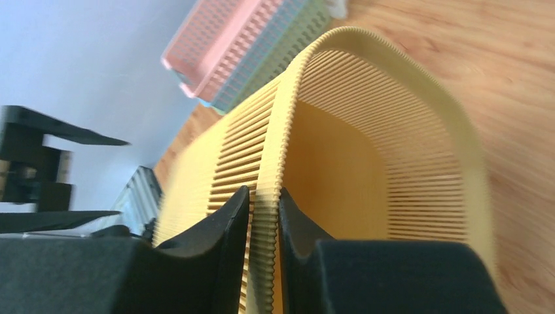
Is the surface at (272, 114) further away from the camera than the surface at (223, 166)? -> No.
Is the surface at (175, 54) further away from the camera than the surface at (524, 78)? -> Yes.
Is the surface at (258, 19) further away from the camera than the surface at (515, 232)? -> Yes.
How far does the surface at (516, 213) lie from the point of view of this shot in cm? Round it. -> 30 centimeters.
